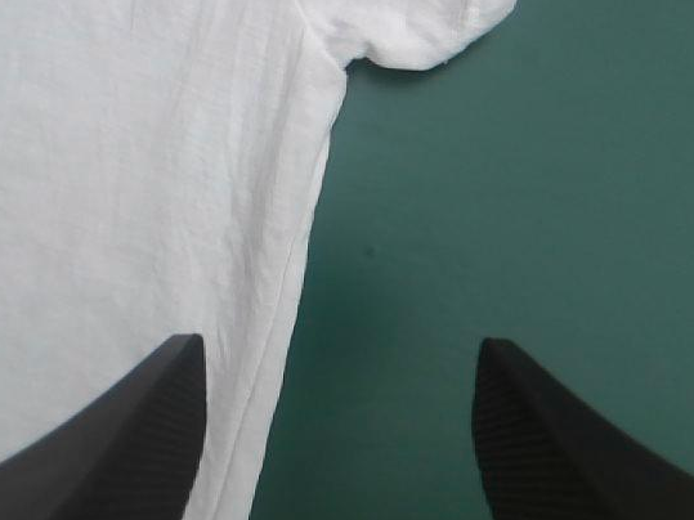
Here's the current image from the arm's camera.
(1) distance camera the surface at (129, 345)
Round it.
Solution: 24 cm
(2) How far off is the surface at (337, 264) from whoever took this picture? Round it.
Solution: 25 cm
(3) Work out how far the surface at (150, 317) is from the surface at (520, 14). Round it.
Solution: 19 cm
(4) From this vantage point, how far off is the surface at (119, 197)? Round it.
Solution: 24 cm
